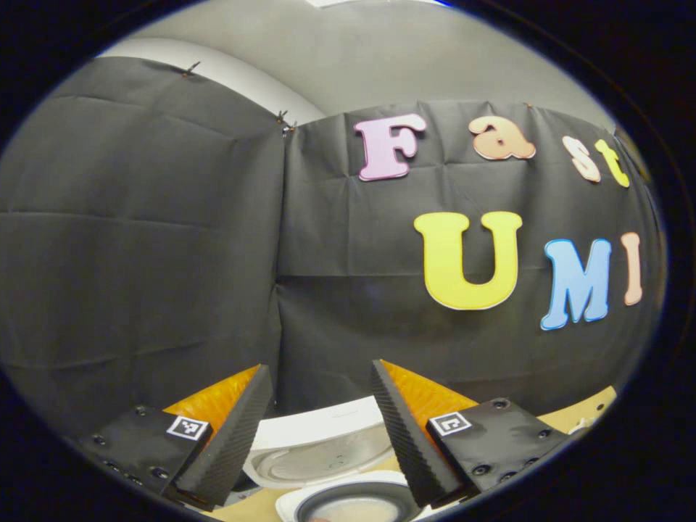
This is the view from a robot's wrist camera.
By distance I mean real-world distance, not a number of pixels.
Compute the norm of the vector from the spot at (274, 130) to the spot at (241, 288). approx. 85.2 cm
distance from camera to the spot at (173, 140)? approx. 46.1 cm
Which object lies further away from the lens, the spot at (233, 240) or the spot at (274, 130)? the spot at (274, 130)
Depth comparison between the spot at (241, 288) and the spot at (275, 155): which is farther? the spot at (275, 155)
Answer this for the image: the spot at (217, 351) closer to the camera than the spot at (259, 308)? yes
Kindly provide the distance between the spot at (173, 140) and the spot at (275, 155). approx. 50.7 cm
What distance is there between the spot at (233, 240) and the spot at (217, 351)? approx. 42.7 cm
